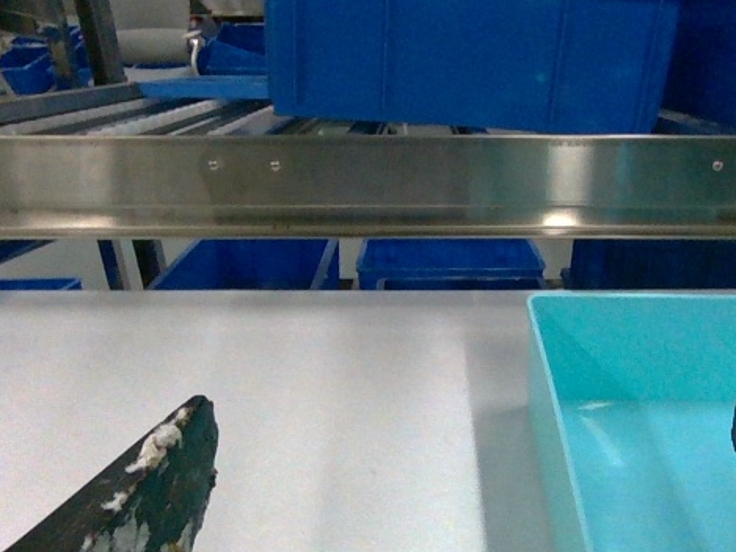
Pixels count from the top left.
Query: Guess how far the bin located at (x=556, y=416) is from the lens.
Result: 34.7 centimeters
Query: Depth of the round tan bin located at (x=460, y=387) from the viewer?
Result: no round tan bin visible
Query: Report the depth value at the spot at pixel (x=360, y=210).
Result: 58.9 centimeters
